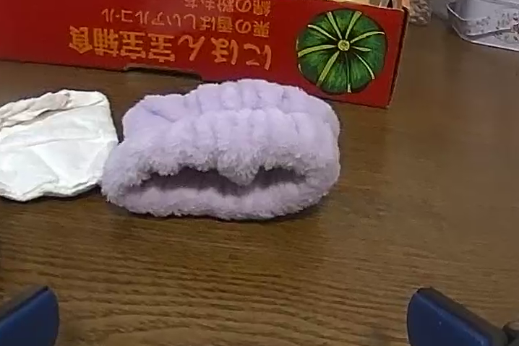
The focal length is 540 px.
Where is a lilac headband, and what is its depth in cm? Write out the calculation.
Position in the image: (227, 150)
Endpoints: (110, 149), (339, 149)
Size in pixels = 339 - 110 = 229 px
Physical size ~ 9.5 cm
Distance from the camera = focal length * physical size / size in pixels = 540 * 9.5 / 229 = 22.4 cm
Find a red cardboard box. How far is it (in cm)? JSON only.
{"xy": [194, 38], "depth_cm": 35.8}
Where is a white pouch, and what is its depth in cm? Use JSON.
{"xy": [53, 143], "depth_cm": 27.0}
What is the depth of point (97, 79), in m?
0.376
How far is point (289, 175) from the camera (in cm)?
22.3
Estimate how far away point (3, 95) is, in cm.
35.1
